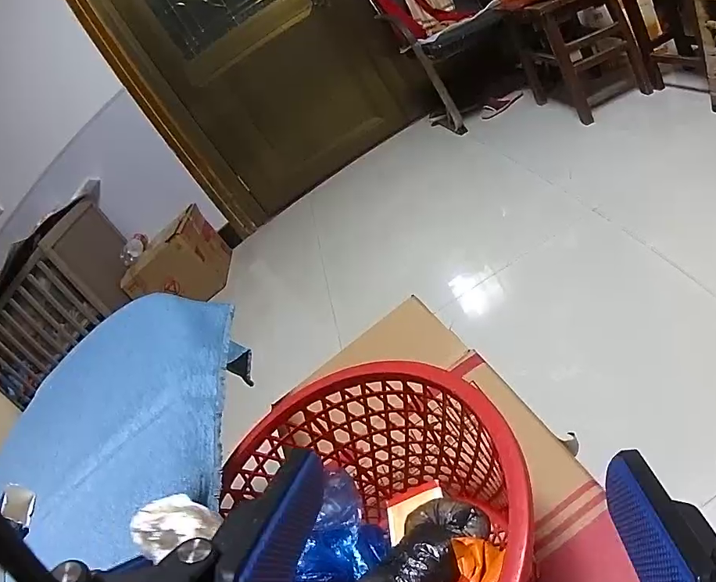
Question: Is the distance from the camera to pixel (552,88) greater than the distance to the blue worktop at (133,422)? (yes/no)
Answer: Yes.

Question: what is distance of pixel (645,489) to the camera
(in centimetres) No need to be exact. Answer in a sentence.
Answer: The range from the camera to pixel (645,489) is 8 cm.

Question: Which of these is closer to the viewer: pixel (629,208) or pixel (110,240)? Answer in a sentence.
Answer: Comparing how far pixel (629,208) and pixel (110,240) are from the camera, the nearer is pixel (629,208).

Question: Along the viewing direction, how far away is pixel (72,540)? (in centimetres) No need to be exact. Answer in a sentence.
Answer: The distance between the lens and pixel (72,540) is 32 cm.

